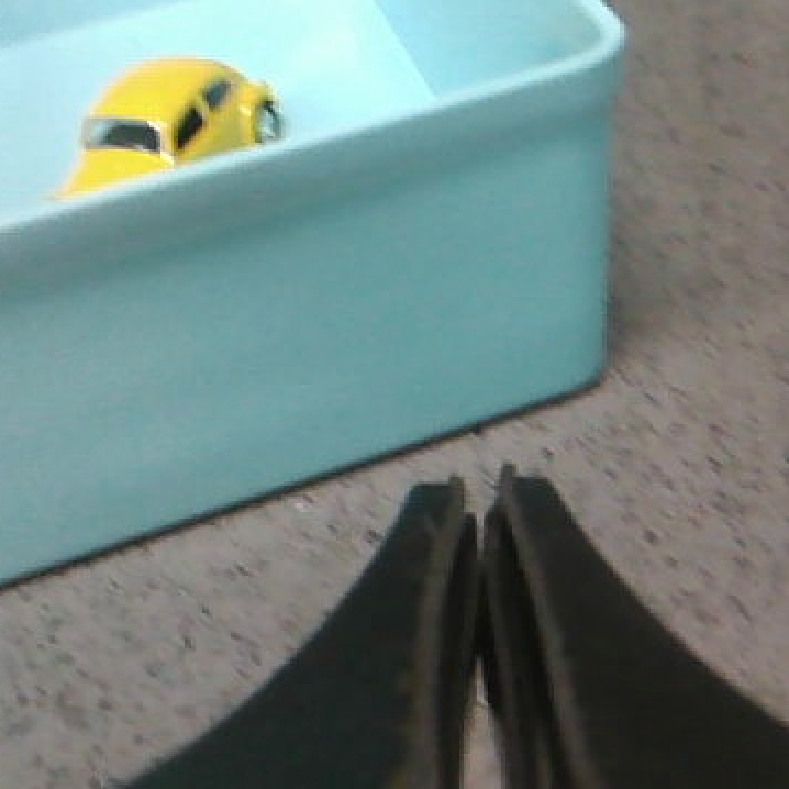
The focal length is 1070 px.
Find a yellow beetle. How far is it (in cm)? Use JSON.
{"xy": [176, 108], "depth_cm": 35.5}
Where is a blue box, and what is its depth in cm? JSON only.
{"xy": [25, 381], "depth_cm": 22.8}
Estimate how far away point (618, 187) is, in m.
0.363
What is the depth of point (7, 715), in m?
0.244
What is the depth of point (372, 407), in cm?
26.8
